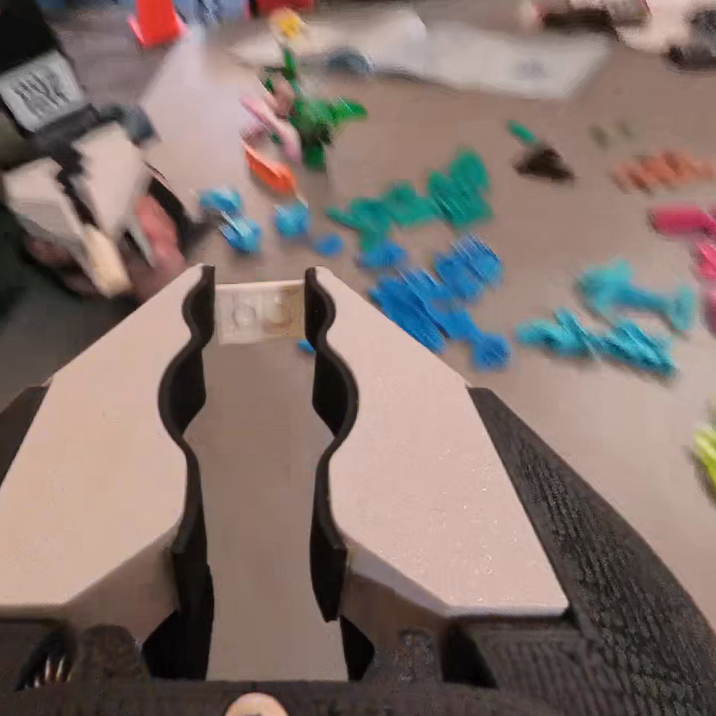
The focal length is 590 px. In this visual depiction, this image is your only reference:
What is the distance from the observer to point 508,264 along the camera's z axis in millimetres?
367

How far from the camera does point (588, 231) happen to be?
1.271 ft

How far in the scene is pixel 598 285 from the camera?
1.124 ft

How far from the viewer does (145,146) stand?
515 mm

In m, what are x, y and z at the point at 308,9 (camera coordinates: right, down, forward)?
(-0.077, -0.492, 0.799)

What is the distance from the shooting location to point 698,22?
605 millimetres

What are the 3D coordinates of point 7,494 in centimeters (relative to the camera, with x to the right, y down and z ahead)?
(-4.6, 1.8, 7.1)

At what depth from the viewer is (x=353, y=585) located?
0.242 ft

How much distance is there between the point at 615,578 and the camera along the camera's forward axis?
0.074 m

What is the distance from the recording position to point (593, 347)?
1.006ft

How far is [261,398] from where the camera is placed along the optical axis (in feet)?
0.966
